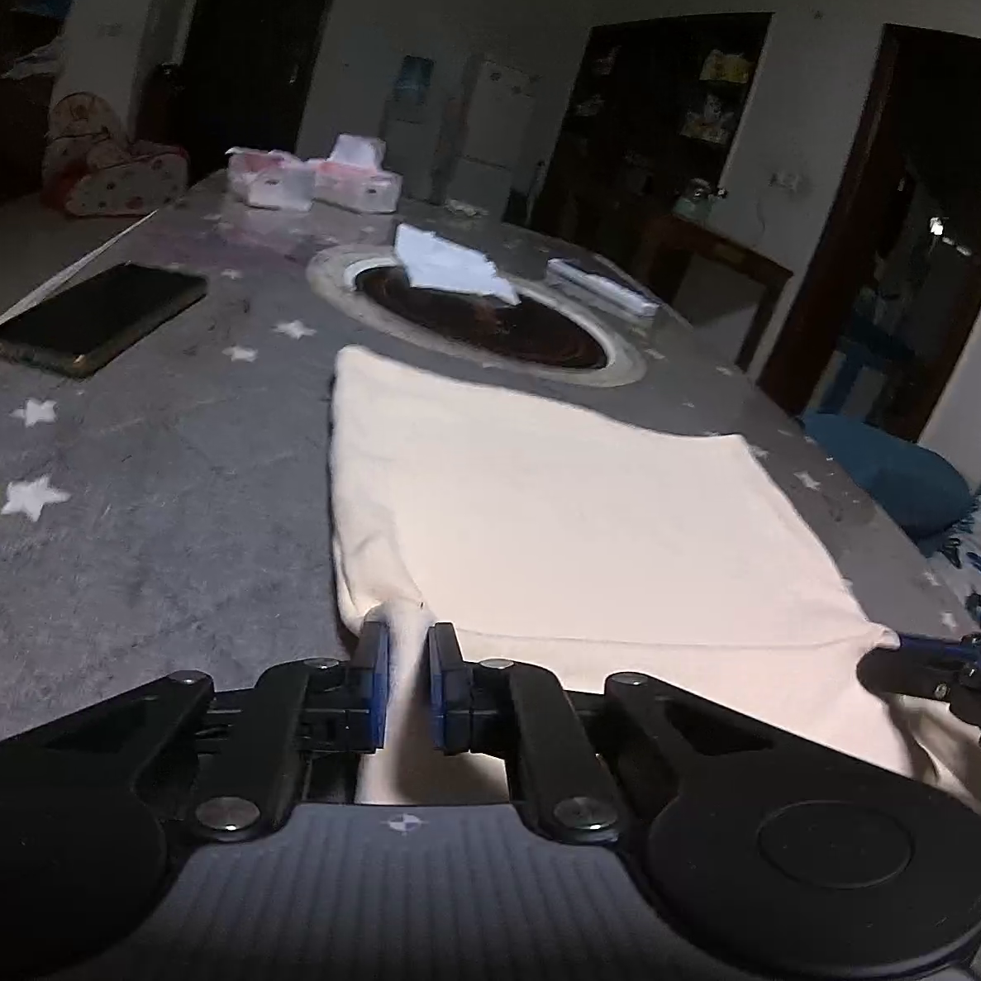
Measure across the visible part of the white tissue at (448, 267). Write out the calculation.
Actual span ≈ 13.7 cm
Edge pixels: (394, 249), (517, 292)
Span in the image = sqrt((517 - 394)^2 + (292 - 249)^2) = 130 px
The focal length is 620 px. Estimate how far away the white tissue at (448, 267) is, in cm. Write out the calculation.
Depth = focal length * actual span / span in the image = 620 * 13.7 / 130 = 65.3 cm
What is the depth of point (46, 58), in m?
2.643
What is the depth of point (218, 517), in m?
0.222
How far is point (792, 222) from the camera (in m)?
2.137
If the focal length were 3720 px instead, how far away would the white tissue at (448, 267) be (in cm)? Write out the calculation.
Depth = focal length * actual span / span in the image = 3720 * 13.7 / 130 = 392.0 cm
